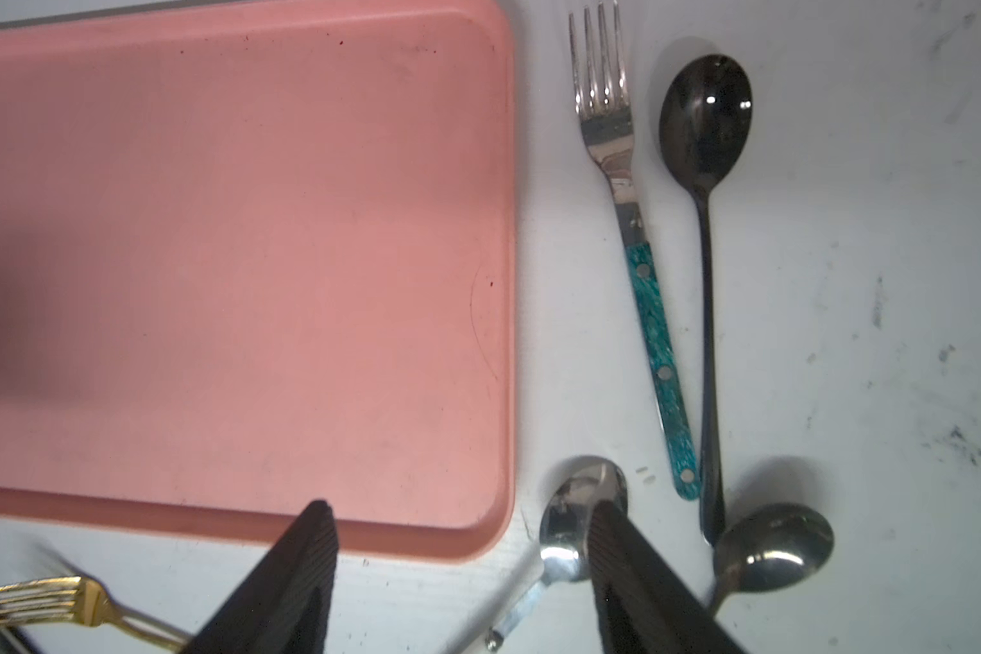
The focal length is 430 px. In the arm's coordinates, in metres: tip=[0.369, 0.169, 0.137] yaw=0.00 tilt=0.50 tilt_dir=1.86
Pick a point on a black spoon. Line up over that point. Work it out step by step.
Black spoon: at (709, 103)
Where the gripper would land: (500, 388)
Error right in the picture: about 0.092 m
Error up in the picture: about 0.124 m
Picture right, in the arm's axes = (cos(yaw), sin(yaw)) = (cos(0.00), sin(0.00)) = (1.000, 0.000)
Picture up, in the arm's axes = (-sin(yaw), cos(yaw)) = (0.000, 1.000)
Move = error right * picture right + error up * picture up = 0.092 * (1.000, 0.000) + 0.124 * (0.000, 1.000) = (0.092, 0.124) m
Target = tip + move = (0.369, 0.169) + (0.092, 0.124) = (0.461, 0.293) m
Distance to move = sqrt(0.092^2 + 0.124^2) = 0.154 m
Lined up before the move (within 0.02 m)? 0.154 >= 0.02, so no
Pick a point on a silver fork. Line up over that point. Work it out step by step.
Silver fork: at (602, 87)
Where the gripper would land: (500, 388)
Error right in the picture: about 0.049 m
Error up in the picture: about 0.140 m
Picture right, in the arm's axes = (cos(yaw), sin(yaw)) = (cos(0.00), sin(0.00)) = (1.000, 0.000)
Picture up, in the arm's axes = (-sin(yaw), cos(yaw)) = (0.000, 1.000)
Move = error right * picture right + error up * picture up = 0.049 * (1.000, 0.000) + 0.140 * (0.000, 1.000) = (0.049, 0.140) m
Target = tip + move = (0.369, 0.169) + (0.049, 0.140) = (0.418, 0.309) m
Distance to move = sqrt(0.049^2 + 0.140^2) = 0.148 m
Lined up before the move (within 0.02 m)? 0.148 >= 0.02, so no
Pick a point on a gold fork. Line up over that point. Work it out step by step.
Gold fork: at (71, 598)
Where the gripper would land: (500, 388)
Error right in the picture: about -0.260 m
Error up in the picture: about -0.131 m
Picture right, in the arm's axes = (cos(yaw), sin(yaw)) = (cos(0.00), sin(0.00)) = (1.000, 0.000)
Picture up, in the arm's axes = (-sin(yaw), cos(yaw)) = (0.000, 1.000)
Move = error right * picture right + error up * picture up = -0.260 * (1.000, 0.000) + (-0.131) * (0.000, 1.000) = (-0.260, -0.131) m
Target = tip + move = (0.369, 0.169) + (-0.260, -0.131) = (0.109, 0.038) m
Distance to move = sqrt((-0.260)^2 + (-0.131)^2) = 0.291 m
Lined up before the move (within 0.02 m)? 0.291 >= 0.02, so no
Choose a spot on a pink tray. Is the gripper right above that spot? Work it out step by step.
Pink tray: at (208, 197)
Where the gripper would land: (500, 388)
Error right in the picture: about -0.165 m
Error up in the picture: about 0.094 m
Picture right, in the arm's axes = (cos(yaw), sin(yaw)) = (cos(0.00), sin(0.00)) = (1.000, 0.000)
Picture up, in the arm's axes = (-sin(yaw), cos(yaw)) = (0.000, 1.000)
Move = error right * picture right + error up * picture up = -0.165 * (1.000, 0.000) + 0.094 * (0.000, 1.000) = (-0.165, 0.094) m
Target = tip + move = (0.369, 0.169) + (-0.165, 0.094) = (0.204, 0.263) m
Distance to move = sqrt((-0.165)^2 + 0.094^2) = 0.190 m
Lined up (within 0.02 m)? 0.190 >= 0.02, so no
